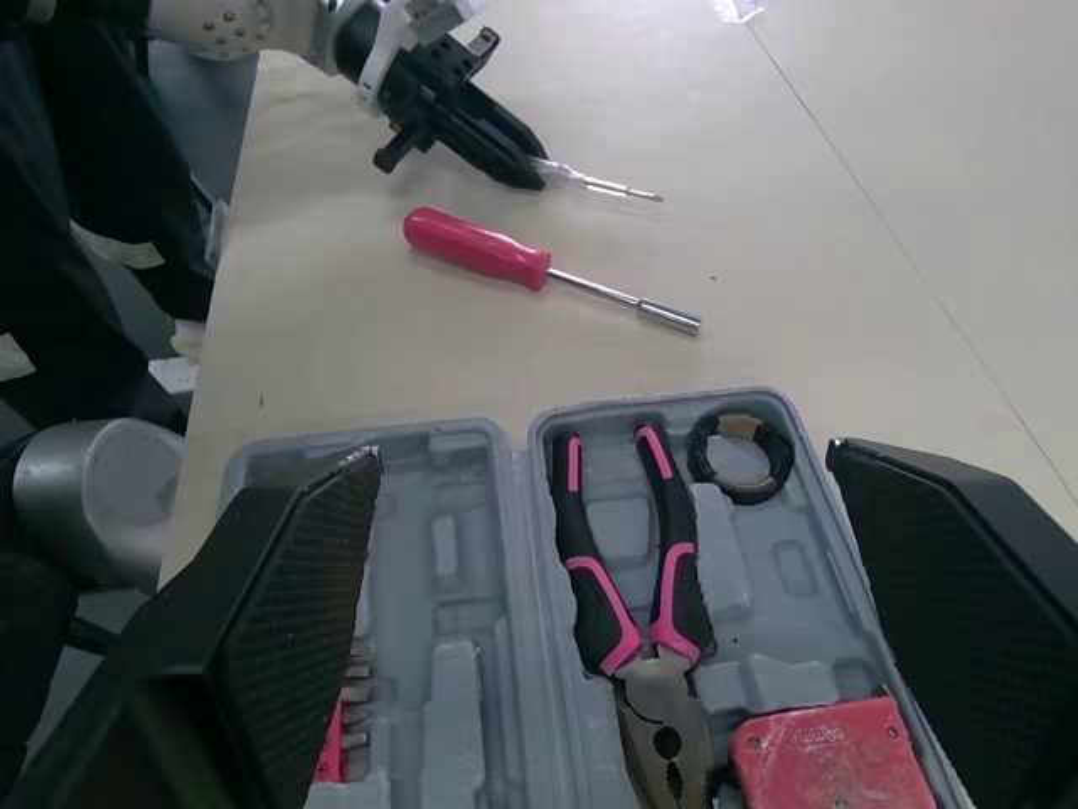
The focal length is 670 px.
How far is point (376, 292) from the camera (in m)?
0.367
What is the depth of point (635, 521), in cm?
27.5
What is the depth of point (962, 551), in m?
0.069
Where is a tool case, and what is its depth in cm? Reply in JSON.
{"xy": [492, 717], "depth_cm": 22.8}
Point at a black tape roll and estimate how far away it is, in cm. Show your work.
Pixel: (735, 425)
Endpoints: (690, 432), (785, 479)
Size in pixels = √((785 - 690)² + (479 - 432)²) = 106 px
Real size ≈ 4.4 cm
Depth = focal length · real size / size in pixels = 670 · 4.4 / 106 = 27.8 cm
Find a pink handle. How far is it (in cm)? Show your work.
Pixel: (462, 243)
Endpoints: (404, 221), (544, 274)
Size in pixels = √((544 - 404)² + (274 - 221)²) = 150 px
Real size ≈ 8.6 cm
Depth = focal length · real size / size in pixels = 670 · 8.6 / 150 = 38.4 cm
